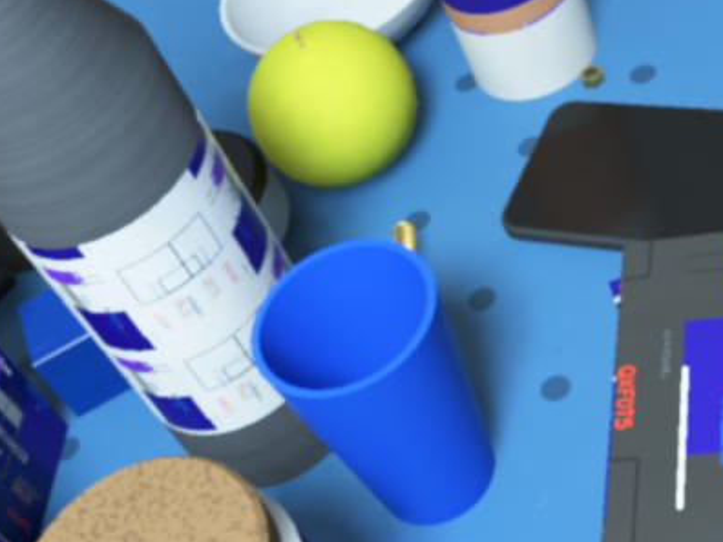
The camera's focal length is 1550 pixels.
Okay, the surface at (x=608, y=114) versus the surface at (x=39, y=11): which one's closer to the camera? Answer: the surface at (x=39, y=11)
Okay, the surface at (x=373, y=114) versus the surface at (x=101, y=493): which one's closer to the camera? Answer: the surface at (x=101, y=493)
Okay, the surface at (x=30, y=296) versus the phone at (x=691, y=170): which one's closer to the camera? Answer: the phone at (x=691, y=170)
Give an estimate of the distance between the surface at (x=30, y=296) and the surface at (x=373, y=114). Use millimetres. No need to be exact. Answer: 196 millimeters
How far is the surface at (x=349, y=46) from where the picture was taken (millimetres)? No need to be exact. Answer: 665 millimeters
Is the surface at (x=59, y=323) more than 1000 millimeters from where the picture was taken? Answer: nope
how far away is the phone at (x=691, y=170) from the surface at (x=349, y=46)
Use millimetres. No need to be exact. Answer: 154 millimeters
